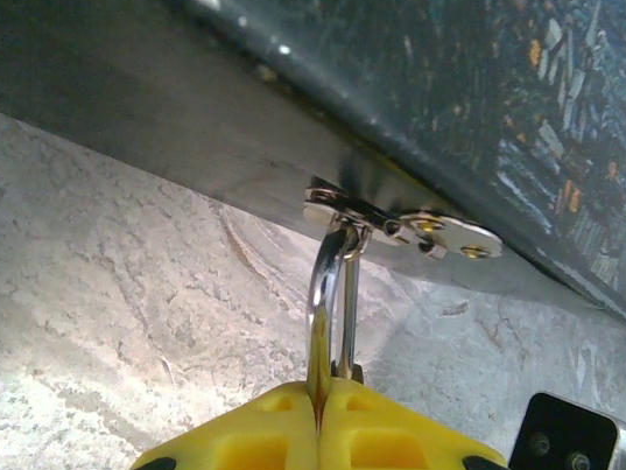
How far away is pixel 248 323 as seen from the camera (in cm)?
14.5

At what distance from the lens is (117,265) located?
0.370 feet

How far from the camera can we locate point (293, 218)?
12.4cm

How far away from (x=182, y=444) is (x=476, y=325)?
22.2cm

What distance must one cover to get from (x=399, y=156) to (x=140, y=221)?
0.078m

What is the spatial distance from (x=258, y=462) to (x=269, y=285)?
81 millimetres

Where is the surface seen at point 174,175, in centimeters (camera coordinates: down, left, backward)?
(-1.4, 3.3, -10.8)

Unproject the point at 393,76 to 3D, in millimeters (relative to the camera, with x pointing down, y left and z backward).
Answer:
(-20, -10, -57)

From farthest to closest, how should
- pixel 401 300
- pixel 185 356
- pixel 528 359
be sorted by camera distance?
pixel 528 359 > pixel 401 300 > pixel 185 356

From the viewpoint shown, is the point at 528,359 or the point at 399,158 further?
the point at 528,359

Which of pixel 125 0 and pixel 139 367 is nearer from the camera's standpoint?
pixel 125 0

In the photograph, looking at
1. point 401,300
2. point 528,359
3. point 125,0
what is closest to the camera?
point 125,0

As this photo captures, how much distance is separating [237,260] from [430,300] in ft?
0.387

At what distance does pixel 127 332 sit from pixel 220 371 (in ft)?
0.112

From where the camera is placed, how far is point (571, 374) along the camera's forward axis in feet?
1.223

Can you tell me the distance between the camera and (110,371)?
11.4 centimetres

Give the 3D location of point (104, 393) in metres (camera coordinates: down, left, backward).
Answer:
(0.040, 0.053, -0.114)

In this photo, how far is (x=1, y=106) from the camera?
0.087m

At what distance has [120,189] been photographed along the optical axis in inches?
4.37

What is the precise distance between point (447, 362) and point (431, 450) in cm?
18.5

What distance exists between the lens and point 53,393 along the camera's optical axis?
105 millimetres

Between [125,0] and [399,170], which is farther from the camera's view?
[399,170]

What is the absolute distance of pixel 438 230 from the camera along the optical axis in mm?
79
